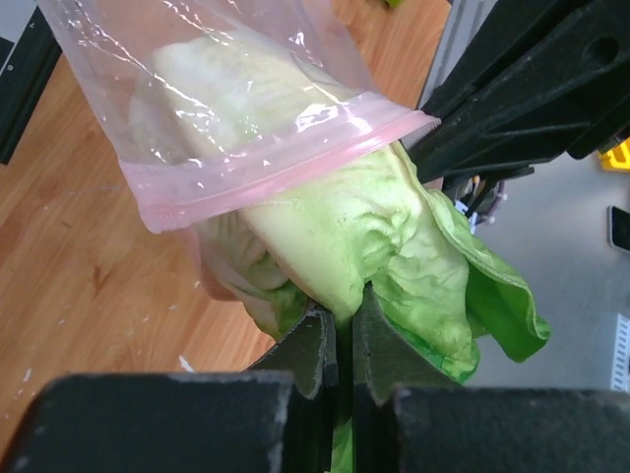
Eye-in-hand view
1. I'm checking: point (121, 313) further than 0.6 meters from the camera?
No
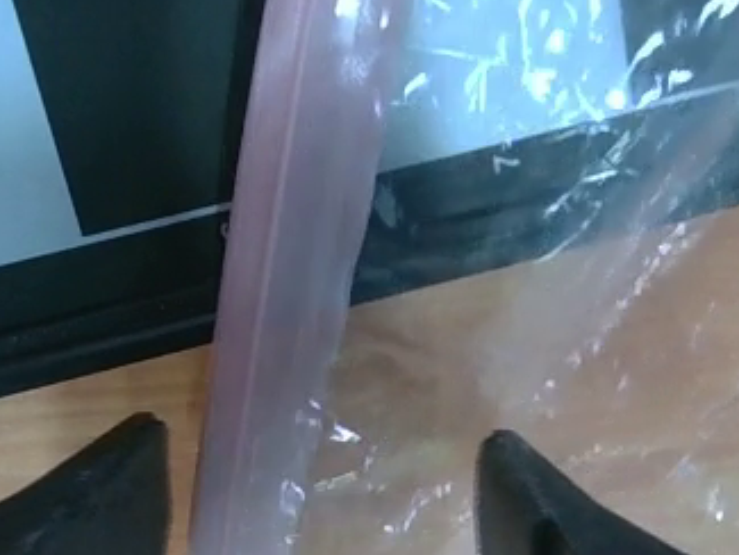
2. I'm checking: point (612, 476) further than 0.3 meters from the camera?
No
